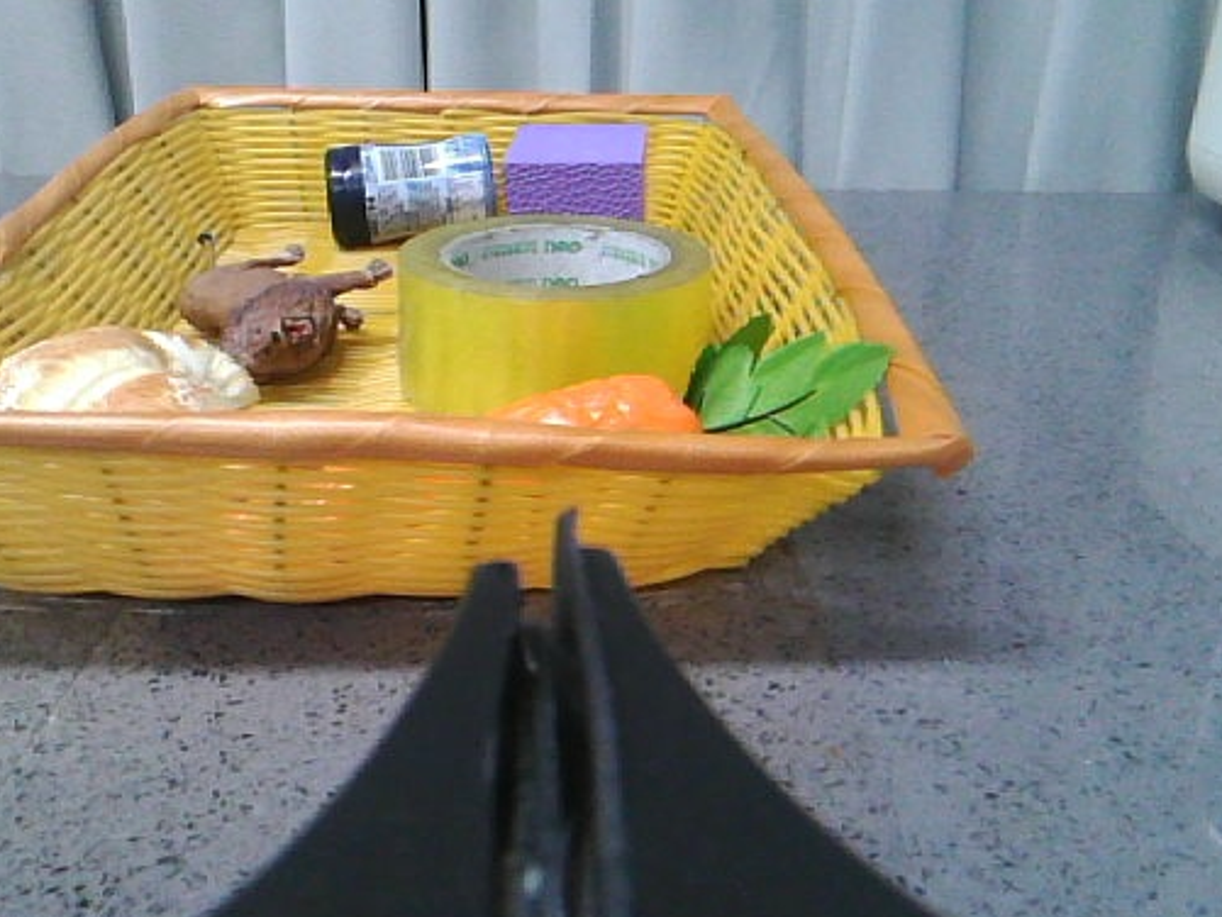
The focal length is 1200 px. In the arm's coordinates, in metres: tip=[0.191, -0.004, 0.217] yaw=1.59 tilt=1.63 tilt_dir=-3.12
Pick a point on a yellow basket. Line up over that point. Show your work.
Yellow basket: pixel (359, 493)
Going straight down, the gripper lands: below the image
Gap right in the image ≈ -0.043 m
Gap up in the image ≈ 0.145 m
Image right, in the arm's axes = (cos(yaw), sin(yaw)) = (cos(1.59), sin(1.59)) = (-0.019, 1.000)
Image up, in the arm's axes = (-sin(yaw), cos(yaw)) = (-1.000, -0.019)
Move = gap right * image right + gap up * image up = -0.043 * (-0.019, 1.000) + 0.145 * (-1.000, -0.019) = (-0.144, -0.046) m
New position = tip + move = (0.191, -0.004) + (-0.144, -0.046) = (0.047, -0.050) m
Length of the move = sqrt((-0.144)^2 + (-0.046)^2) = 0.151 m
Lined up already (within 0.02 m)? 0.151 >= 0.02, so no
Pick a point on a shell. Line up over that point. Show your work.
Shell: pixel (113, 374)
Going straight down, the gripper lands: below the image
Gap right in the image ≈ -0.113 m
Gap up in the image ≈ 0.191 m
Image right, in the arm's axes = (cos(yaw), sin(yaw)) = (cos(1.59), sin(1.59)) = (-0.019, 1.000)
Image up, in the arm's axes = (-sin(yaw), cos(yaw)) = (-1.000, -0.019)
Move = gap right * image right + gap up * image up = -0.113 * (-0.019, 1.000) + 0.191 * (-1.000, -0.019) = (-0.189, -0.117) m
New position = tip + move = (0.191, -0.004) + (-0.189, -0.117) = (0.002, -0.121) m
Length of the move = sqrt((-0.189)^2 + (-0.117)^2) = 0.222 m
Lined up already (within 0.02 m)? 0.222 >= 0.02, so no
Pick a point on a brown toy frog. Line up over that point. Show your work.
Brown toy frog: pixel (269, 313)
Going straight down, the gripper lands: below the image
Gap right in the image ≈ -0.097 m
Gap up in the image ≈ 0.302 m
Image right, in the arm's axes = (cos(yaw), sin(yaw)) = (cos(1.59), sin(1.59)) = (-0.019, 1.000)
Image up, in the arm's axes = (-sin(yaw), cos(yaw)) = (-1.000, -0.019)
Move = gap right * image right + gap up * image up = -0.097 * (-0.019, 1.000) + 0.302 * (-1.000, -0.019) = (-0.300, -0.103) m
New position = tip + move = (0.191, -0.004) + (-0.300, -0.103) = (-0.109, -0.107) m
Length of the move = sqrt((-0.300)^2 + (-0.103)^2) = 0.317 m
Lined up already (within 0.02 m)? 0.317 >= 0.02, so no
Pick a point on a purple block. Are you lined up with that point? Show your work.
Purple block: pixel (571, 167)
Going straight down, the gripper lands: below the image
Gap right in the image ≈ 0.012 m
Gap up in the image ≈ 0.401 m
Image right, in the arm's axes = (cos(yaw), sin(yaw)) = (cos(1.59), sin(1.59)) = (-0.019, 1.000)
Image up, in the arm's axes = (-sin(yaw), cos(yaw)) = (-1.000, -0.019)
Move = gap right * image right + gap up * image up = 0.012 * (-0.019, 1.000) + 0.401 * (-1.000, -0.019) = (-0.401, 0.004) m
New position = tip + move = (0.191, -0.004) + (-0.401, 0.004) = (-0.210, 0.000) m
Length of the move = sqrt((-0.401)^2 + 0.004^2) = 0.401 m
Lined up (within 0.02 m)? 0.401 >= 0.02, so no
